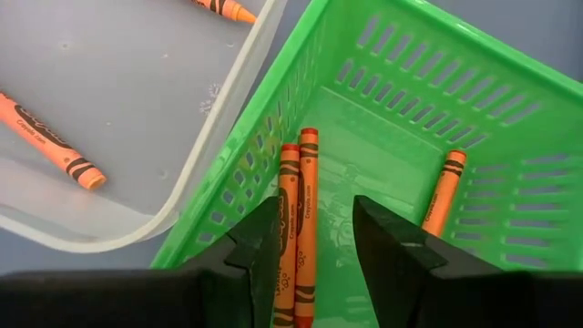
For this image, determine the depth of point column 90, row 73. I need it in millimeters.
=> Point column 90, row 73 sits about 135 mm away.
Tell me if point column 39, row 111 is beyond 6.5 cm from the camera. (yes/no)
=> Yes
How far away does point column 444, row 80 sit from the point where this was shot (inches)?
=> 4.8 in or so.
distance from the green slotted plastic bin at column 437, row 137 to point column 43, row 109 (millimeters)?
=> It comes to 185 mm.
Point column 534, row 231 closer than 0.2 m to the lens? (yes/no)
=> Yes
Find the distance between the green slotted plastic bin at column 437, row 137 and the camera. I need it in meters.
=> It's roughly 0.148 m from the lens.
